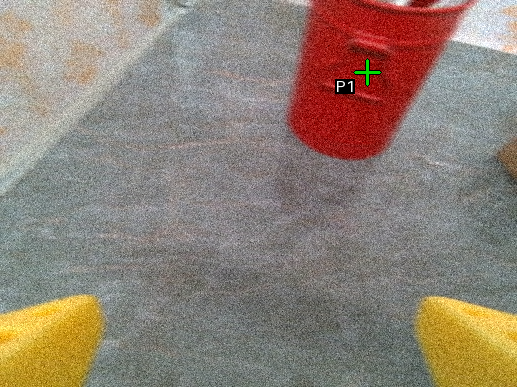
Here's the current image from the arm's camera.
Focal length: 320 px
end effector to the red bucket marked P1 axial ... 13 centimeters
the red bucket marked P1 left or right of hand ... right
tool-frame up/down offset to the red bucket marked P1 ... up 6 centimeters
